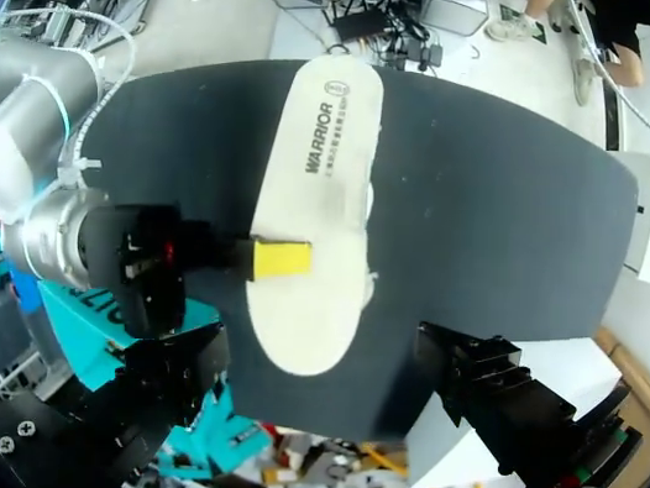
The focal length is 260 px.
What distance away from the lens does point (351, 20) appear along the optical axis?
71.7cm

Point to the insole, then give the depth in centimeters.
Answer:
(319, 180), 16.8 centimeters

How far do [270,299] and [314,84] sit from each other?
0.155m

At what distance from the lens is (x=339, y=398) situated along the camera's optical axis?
1.372 ft

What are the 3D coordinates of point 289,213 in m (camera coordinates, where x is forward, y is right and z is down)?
(0.171, -0.023, -0.020)

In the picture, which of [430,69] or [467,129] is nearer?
[467,129]

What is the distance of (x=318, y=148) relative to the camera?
0.165 metres

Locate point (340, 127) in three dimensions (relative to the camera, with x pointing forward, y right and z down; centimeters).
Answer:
(16.3, 1.1, -7.7)

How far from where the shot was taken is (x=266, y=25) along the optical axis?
0.846m

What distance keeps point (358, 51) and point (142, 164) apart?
863 mm

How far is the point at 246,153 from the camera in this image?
31.0 cm

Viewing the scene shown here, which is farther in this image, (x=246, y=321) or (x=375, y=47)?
(x=375, y=47)

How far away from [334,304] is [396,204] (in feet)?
0.565

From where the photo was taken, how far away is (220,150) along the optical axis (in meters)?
0.312

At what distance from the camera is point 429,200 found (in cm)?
29.8

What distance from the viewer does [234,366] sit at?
429mm

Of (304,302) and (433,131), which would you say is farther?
(433,131)

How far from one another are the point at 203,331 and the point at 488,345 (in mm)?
102
